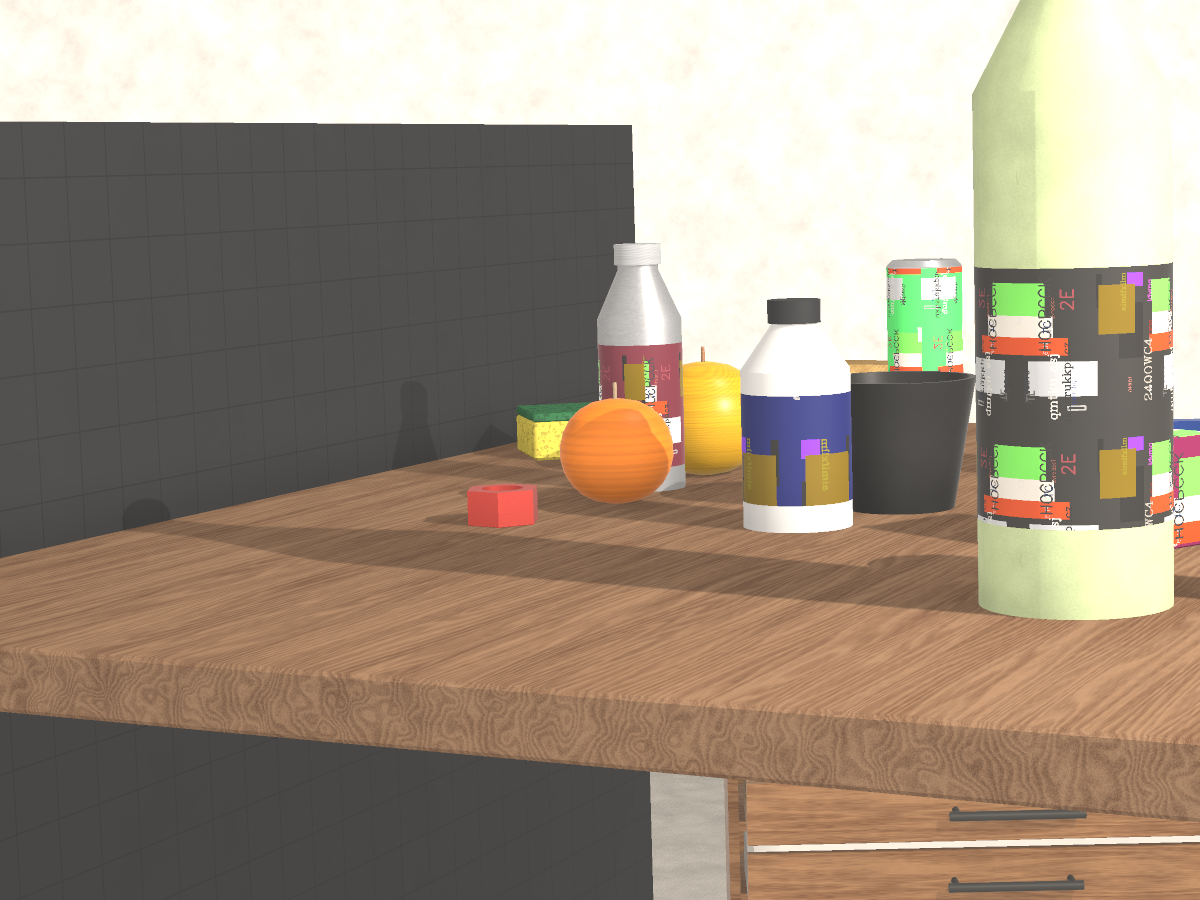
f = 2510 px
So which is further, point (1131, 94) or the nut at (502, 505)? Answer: The nut at (502, 505).
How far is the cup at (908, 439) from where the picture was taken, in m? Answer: Approx. 1.4 metres.
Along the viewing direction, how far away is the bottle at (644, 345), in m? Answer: Approx. 1.6 metres.
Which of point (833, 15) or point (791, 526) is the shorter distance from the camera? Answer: Point (791, 526).
